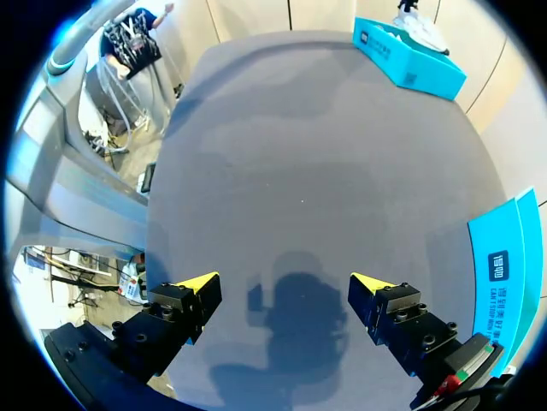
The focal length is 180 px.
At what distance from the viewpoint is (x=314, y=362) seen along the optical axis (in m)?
0.191

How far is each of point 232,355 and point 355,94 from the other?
0.573 metres

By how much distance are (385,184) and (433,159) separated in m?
0.161

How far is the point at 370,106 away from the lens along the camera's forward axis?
0.325m

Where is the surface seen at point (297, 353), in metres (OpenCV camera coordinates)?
(0.018, 0.205, 0.199)

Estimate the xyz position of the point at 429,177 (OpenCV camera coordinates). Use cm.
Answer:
(27.9, -6.4, 26.3)

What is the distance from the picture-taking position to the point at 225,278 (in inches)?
9.51

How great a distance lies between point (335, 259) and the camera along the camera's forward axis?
0.238 m

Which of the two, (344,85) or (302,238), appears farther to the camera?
(344,85)

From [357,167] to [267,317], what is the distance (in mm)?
272

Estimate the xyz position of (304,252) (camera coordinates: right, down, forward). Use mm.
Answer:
(27, 58, 245)

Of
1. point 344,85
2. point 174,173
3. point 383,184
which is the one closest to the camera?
point 383,184

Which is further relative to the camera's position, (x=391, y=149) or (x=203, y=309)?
(x=391, y=149)

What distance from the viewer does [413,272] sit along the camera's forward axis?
0.218m

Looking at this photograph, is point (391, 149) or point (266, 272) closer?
point (266, 272)

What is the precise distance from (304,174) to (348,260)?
148 mm

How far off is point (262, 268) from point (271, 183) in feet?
0.426

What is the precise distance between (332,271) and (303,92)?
0.376 metres

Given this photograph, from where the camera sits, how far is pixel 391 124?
306 mm

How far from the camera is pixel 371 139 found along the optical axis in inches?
11.63

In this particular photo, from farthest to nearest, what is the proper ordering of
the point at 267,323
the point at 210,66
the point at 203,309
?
the point at 210,66 > the point at 267,323 > the point at 203,309

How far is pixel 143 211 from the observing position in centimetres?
54.0

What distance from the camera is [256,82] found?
0.378 m
